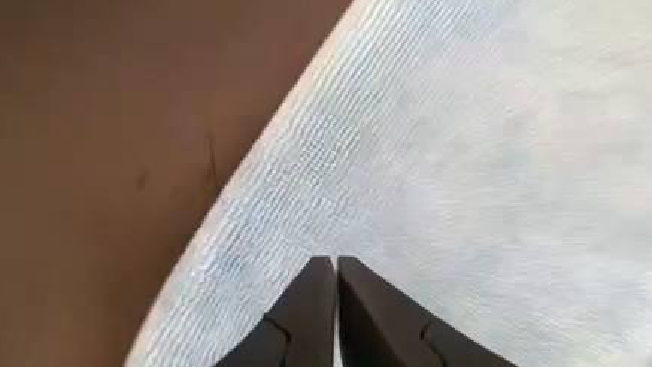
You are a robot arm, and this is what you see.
Q1. Could you work out the distance between the ribbed cloth near (484, 148) and point (27, 273) in cm? A rough figure will do. Don't use digits.
A1. Fifteen centimetres

Q2. Tell me how far into the scene the ribbed cloth near (484, 148) sits, measured from the camera. [cm] A rough figure will do. Don't use digits.
A2. Sixteen centimetres

Q3. Depth of point (348, 154) from the viewer in cm? A rough figure will do. Don't use digits.
A3. Fifteen centimetres

Q4. Please report the distance between the lens and point (297, 157). [cm] A rough figure will do. Don't use digits.
A4. Fifteen centimetres

Q5. Is point (72, 58) more distant from the camera than 30 centimetres? Yes or no?
A5. No

Q6. From the camera, how far is point (126, 157) in cm? A rough figure will do. Don't use digits.
A6. Fourteen centimetres

Q7. What's the distance to point (434, 29) from the camera position in cm? A rough figure will do. Don't use digits.
A7. Fifteen centimetres

Q8. Please tell me the depth of point (51, 5) as seen from the camera. [cm] A rough figure will do. Don't use digits.
A8. Fourteen centimetres

